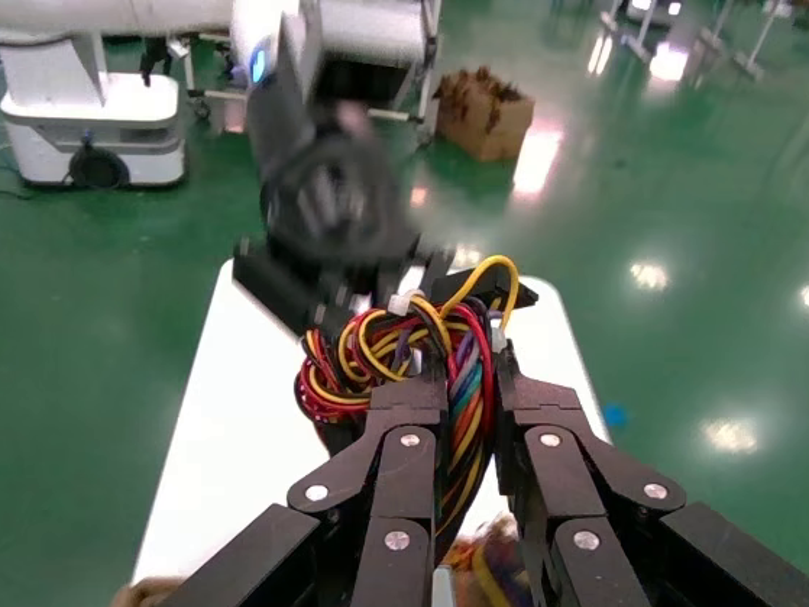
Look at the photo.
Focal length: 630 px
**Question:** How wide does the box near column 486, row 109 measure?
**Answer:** 48.7 centimetres.

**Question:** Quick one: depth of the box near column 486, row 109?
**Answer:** 299.2 centimetres.

